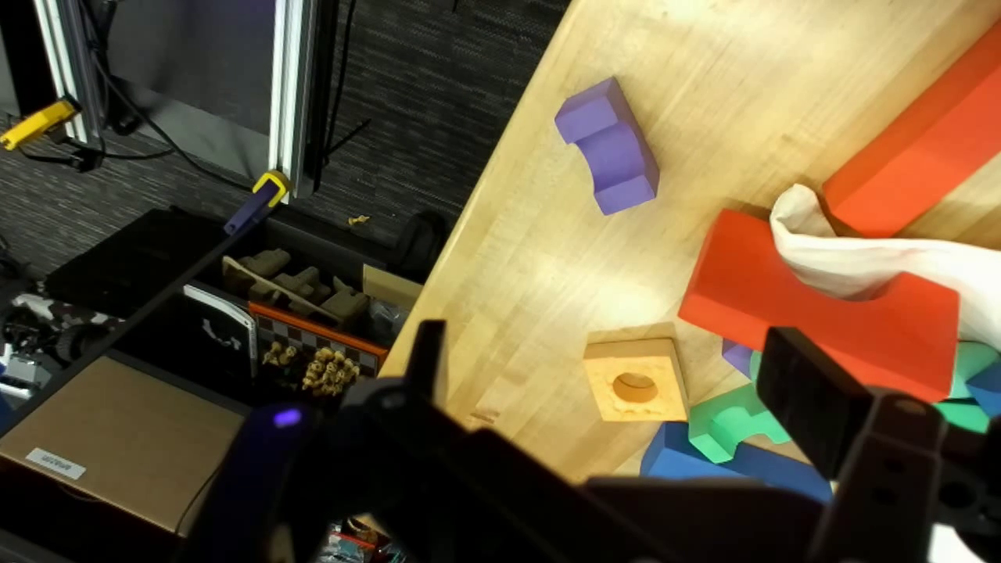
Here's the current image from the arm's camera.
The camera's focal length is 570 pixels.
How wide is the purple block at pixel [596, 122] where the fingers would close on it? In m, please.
Roughly 0.040 meters
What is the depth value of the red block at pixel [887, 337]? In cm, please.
Roughly 34.4 centimeters
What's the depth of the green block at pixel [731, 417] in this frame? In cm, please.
Roughly 49.3 centimeters
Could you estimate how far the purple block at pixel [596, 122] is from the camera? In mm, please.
Roughly 354 millimeters
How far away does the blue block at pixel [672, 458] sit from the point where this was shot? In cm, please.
Roughly 52.4 centimeters
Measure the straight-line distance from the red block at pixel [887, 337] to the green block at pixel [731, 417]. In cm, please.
Roughly 17.4 centimeters
